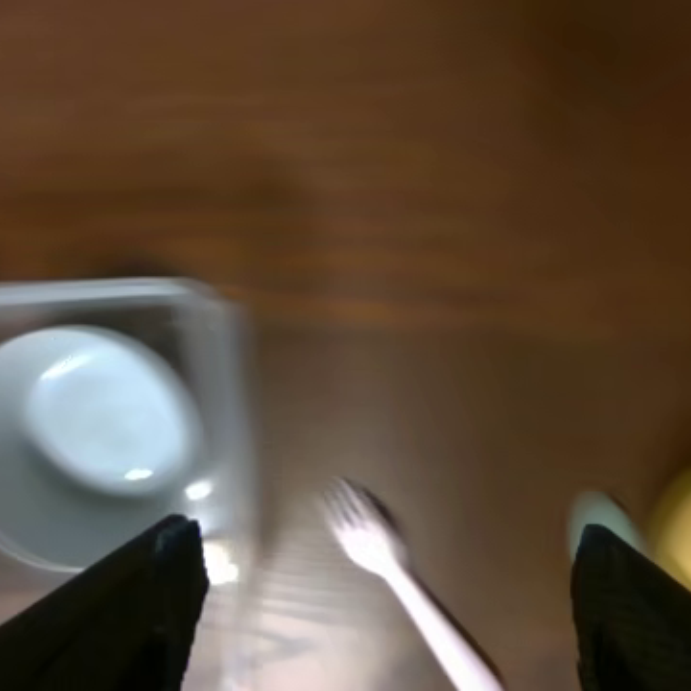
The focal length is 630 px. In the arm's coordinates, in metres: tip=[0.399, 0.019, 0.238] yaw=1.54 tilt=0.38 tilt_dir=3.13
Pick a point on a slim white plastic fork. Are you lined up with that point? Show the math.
Slim white plastic fork: pixel (361, 528)
Spot straight below the gripper: (386, 383)
Gap right in the image ~ -0.012 m
Gap up in the image ~ -0.081 m
Image right, in the arm's axes = (cos(yaw), sin(yaw)) = (cos(1.54), sin(1.54)) = (0.031, 1.000)
Image up, in the arm's axes = (-sin(yaw), cos(yaw)) = (-1.000, 0.031)
Move = gap right * image right + gap up * image up = -0.012 * (0.031, 1.000) + (-0.081) * (-1.000, 0.031) = (0.081, -0.015) m
Target = tip + move = (0.399, 0.019) + (0.081, -0.015) = (0.480, 0.004) m
Distance to move = sqrt(0.081**2 + (-0.015)**2) = 0.082 m
Lined up (within 0.02 m)? 0.082 >= 0.02, so no
